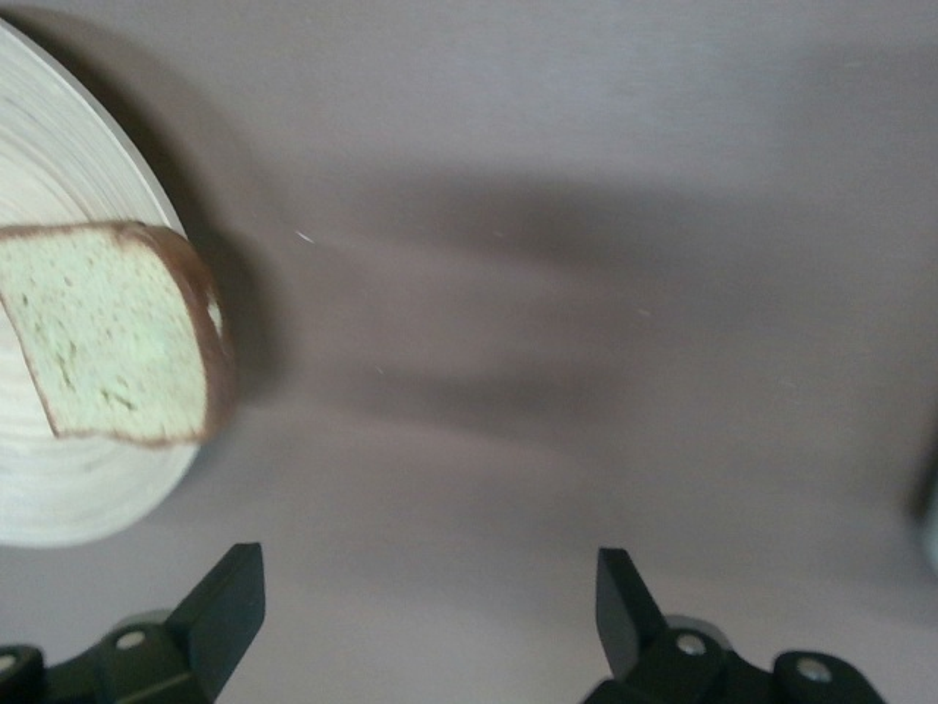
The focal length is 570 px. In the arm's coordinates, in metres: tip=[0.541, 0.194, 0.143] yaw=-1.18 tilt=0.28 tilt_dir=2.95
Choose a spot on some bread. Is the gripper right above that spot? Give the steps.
Bread: at (109, 301)
Spot straight below the gripper: (492, 374)
Error right in the image ≈ -0.178 m
Error up in the image ≈ 0.046 m
Image right, in the arm's axes = (cos(yaw), sin(yaw)) = (cos(-1.18), sin(-1.18)) = (0.381, -0.925)
Image up, in the arm's axes = (-sin(yaw), cos(yaw)) = (0.925, 0.381)
Move = error right × image right + error up × image up = -0.178 × (0.381, -0.925) + 0.046 × (0.925, 0.381) = (-0.025, 0.182) m
Goal = tip + move = (0.541, 0.194) + (-0.025, 0.182) = (0.516, 0.376) m
Distance to move = √((-0.025)² + 0.182²) = 0.184 m
Lined up (within 0.02 m)? 0.184 ≥ 0.02, so no
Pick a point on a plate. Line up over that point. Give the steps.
Plate: at (69, 165)
Spot straight below the gripper: (492, 374)
Error right in the image ≈ -0.202 m
Error up in the image ≈ 0.107 m
Image right, in the arm's axes = (cos(yaw), sin(yaw)) = (cos(-1.18), sin(-1.18)) = (0.381, -0.925)
Image up, in the arm's axes = (-sin(yaw), cos(yaw)) = (0.925, 0.381)
Move = error right × image right + error up × image up = -0.202 × (0.381, -0.925) + 0.107 × (0.925, 0.381) = (0.022, 0.228) m
Goal = tip + move = (0.541, 0.194) + (0.022, 0.228) = (0.563, 0.422) m
Distance to move = √(0.022² + 0.228²) = 0.229 m
Lined up before the move (within 0.02 m)? 0.229 ≥ 0.02, so no
